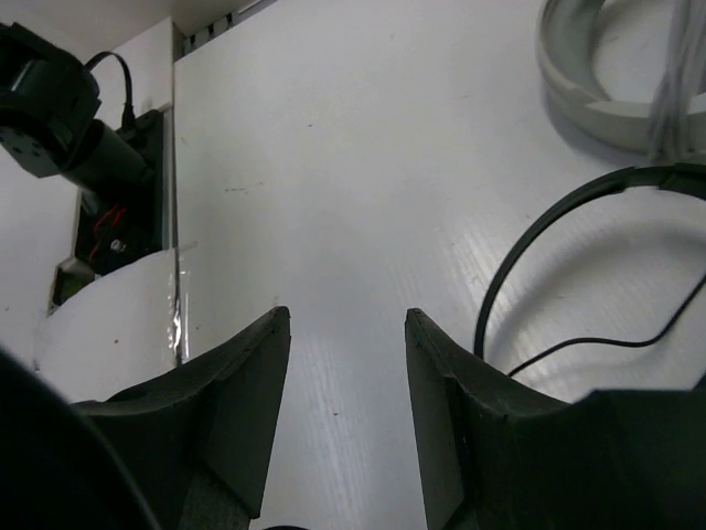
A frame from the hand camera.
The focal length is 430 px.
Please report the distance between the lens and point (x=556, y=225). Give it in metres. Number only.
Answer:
0.259
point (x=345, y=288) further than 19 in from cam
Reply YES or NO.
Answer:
NO.
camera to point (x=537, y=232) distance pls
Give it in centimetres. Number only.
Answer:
21.3
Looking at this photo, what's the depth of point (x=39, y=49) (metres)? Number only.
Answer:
0.321
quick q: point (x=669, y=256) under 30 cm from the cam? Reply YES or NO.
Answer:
YES.
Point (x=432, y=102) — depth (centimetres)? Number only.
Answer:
34.3
